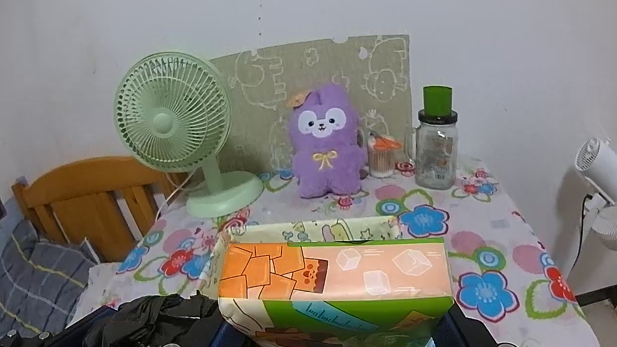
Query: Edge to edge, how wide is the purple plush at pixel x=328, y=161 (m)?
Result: Maybe 0.122 m.
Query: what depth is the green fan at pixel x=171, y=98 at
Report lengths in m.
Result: Depth: 0.396 m.
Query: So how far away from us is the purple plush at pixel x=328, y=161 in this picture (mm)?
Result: Roughly 544 mm from the viewpoint.
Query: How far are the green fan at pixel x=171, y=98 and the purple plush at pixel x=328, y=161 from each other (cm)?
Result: Best guess: 29.3 cm.
